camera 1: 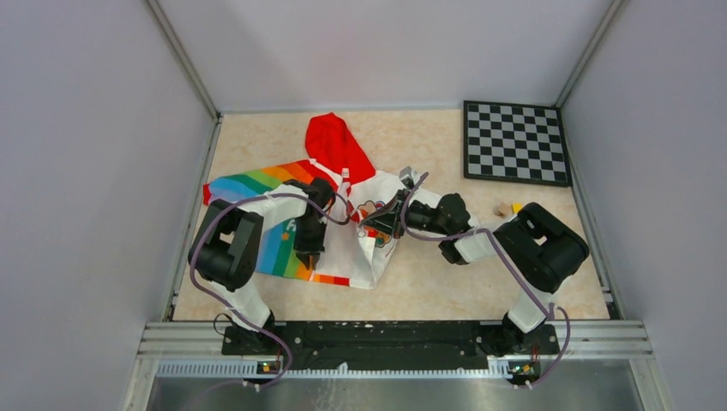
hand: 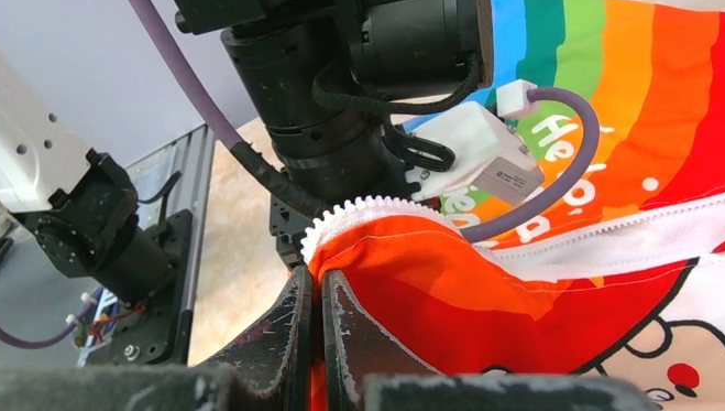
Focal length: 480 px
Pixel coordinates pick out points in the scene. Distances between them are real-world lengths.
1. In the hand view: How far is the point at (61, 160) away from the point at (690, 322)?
16.4 inches
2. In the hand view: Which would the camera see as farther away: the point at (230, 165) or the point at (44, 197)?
the point at (230, 165)
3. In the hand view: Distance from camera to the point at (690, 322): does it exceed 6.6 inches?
yes
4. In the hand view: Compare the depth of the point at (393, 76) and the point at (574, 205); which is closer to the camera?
the point at (393, 76)
